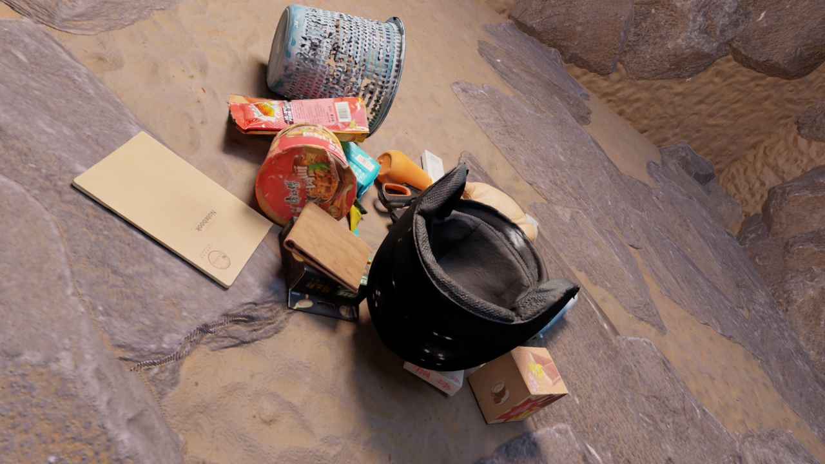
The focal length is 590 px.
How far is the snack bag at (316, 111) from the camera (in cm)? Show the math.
Edge pixels: (230, 115), (367, 119)
True span across the line of sight ≈ 21.6 cm
Span in pixels = √((367 − 230)² + (119 − 115)²) = 137 px
Distance = focal length × true span ÷ span in pixels = 590 × 21.6 ÷ 137 = 93.0 cm
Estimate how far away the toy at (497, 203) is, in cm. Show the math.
Edge pixels: (464, 184), (537, 229)
True span across the line of sight ≈ 17.7 cm
Span in pixels = √((537 − 464)² + (229 − 184)²) = 86 px
Distance = focal length × true span ÷ span in pixels = 590 × 17.7 ÷ 86 = 121.4 cm
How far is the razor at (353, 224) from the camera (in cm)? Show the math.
Edge pixels: (361, 205), (368, 263)
True span across the line of sight ≈ 9.2 cm
Span in pixels = √((368 − 361)² + (263 − 205)²) = 58 px
Distance = focal length × true span ÷ span in pixels = 590 × 9.2 ÷ 58 = 93.6 cm
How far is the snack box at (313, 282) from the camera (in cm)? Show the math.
Edge pixels: (295, 218), (295, 310)
True span across the line of sight ≈ 12.6 cm
Span in pixels = 310 − 218 = 92 px
Distance = focal length × true span ÷ span in pixels = 590 × 12.6 ÷ 92 = 80.8 cm
